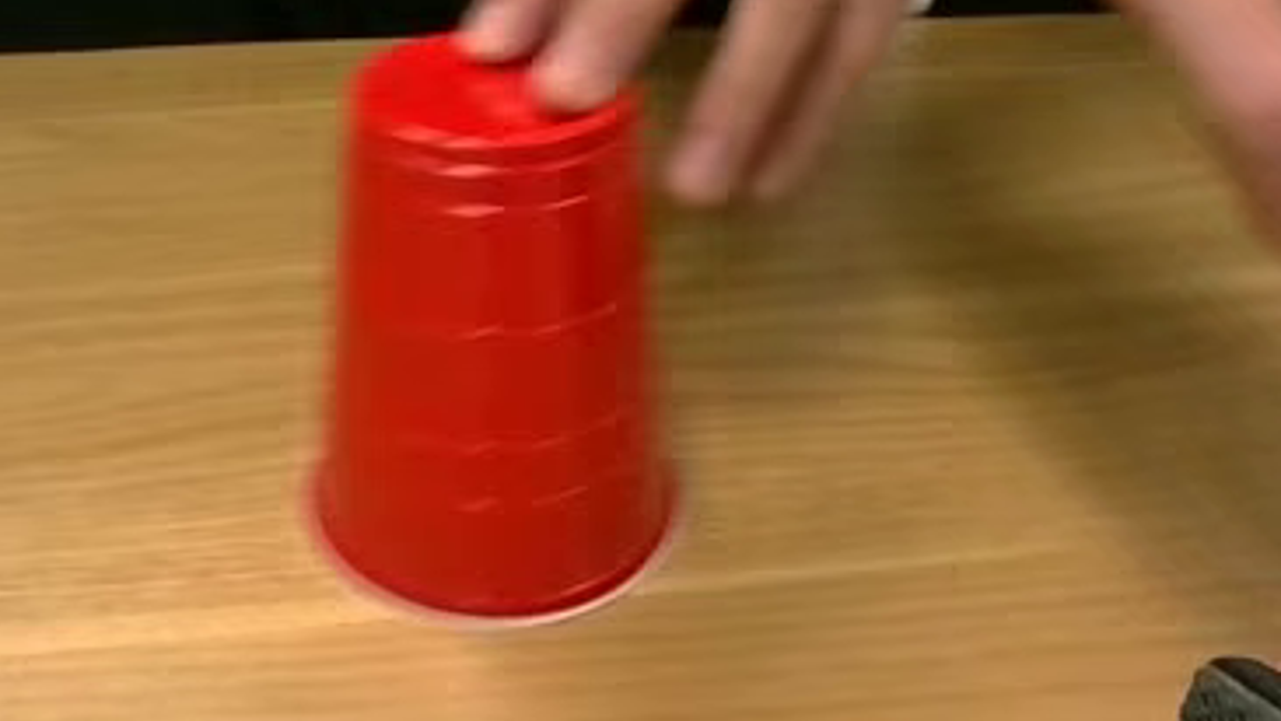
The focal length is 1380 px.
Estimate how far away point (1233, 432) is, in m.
0.378
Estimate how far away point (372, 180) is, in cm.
29.3
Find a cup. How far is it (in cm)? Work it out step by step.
Location: (491, 474)
Edges: (483, 622), (531, 92)
Span in pixels = √((531 - 483)² + (622 - 92)²) = 532 px
Actual span ≈ 12.1 cm
Distance from the camera = focal length · actual span / span in pixels = 1380 · 12.1 / 532 = 31.4 cm
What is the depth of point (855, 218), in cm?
48.1
